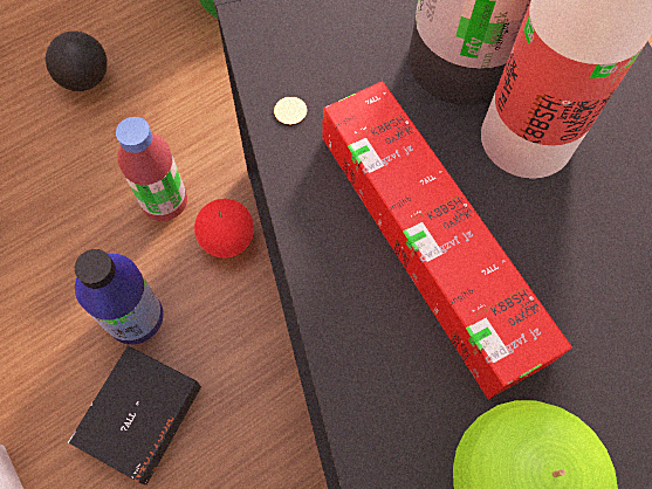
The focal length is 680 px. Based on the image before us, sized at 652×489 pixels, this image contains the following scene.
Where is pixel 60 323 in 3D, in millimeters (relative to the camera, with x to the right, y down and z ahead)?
(-264, 78, 671)

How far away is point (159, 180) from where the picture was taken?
25.30 inches

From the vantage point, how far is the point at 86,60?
28.75 inches

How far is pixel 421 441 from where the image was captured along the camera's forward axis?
14.69 inches

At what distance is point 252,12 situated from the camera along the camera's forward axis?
490mm

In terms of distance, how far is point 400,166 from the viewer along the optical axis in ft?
1.30

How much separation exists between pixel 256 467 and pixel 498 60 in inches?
16.16

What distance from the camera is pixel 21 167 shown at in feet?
2.43

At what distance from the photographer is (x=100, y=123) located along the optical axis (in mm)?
763

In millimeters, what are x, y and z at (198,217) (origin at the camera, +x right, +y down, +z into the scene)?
(-126, -27, 668)

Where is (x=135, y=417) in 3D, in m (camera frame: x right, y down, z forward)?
(-0.171, 0.154, 0.610)

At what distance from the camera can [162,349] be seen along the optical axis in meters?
0.66

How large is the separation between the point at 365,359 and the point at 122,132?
1.099 feet

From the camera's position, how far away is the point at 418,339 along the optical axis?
0.40 meters
